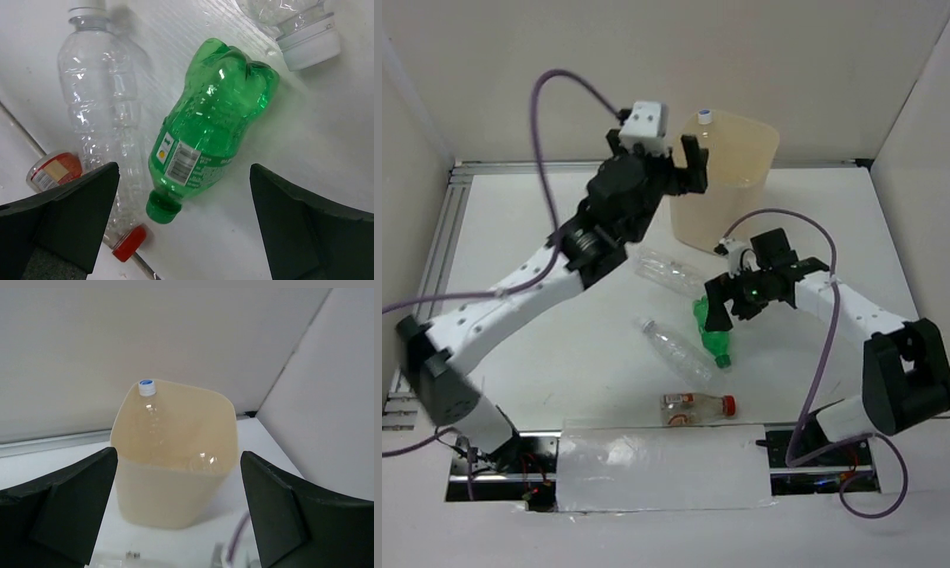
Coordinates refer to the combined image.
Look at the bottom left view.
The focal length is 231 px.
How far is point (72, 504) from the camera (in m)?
0.10
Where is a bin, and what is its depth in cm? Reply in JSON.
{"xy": [169, 504], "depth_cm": 42.0}
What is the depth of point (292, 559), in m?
0.08
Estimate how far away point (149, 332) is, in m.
0.51
